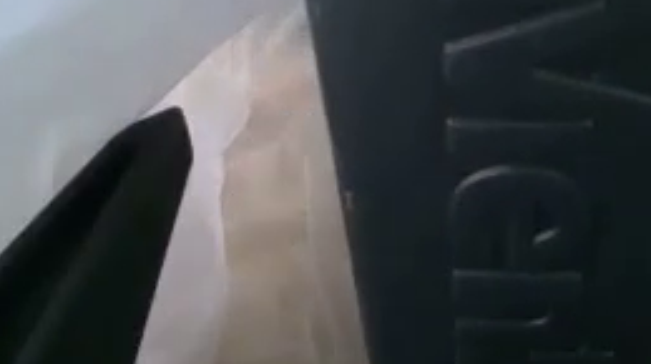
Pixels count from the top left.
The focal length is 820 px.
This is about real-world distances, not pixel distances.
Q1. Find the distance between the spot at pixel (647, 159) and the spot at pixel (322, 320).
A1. About 7.7 cm apart.

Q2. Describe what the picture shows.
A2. A blurry close-up shows a dark object with raised lettering on the right and a black pointed gripper finger on the left, against a pale white and beige background.

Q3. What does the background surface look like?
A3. pale, with white and beige areas

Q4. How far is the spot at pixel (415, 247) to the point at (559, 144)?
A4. I'd say 1.6 cm.

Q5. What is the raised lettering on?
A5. the large dark object on the right

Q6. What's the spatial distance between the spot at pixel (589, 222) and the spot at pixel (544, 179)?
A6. approx 0.6 cm

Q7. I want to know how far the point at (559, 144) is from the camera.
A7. About 6.0 cm.

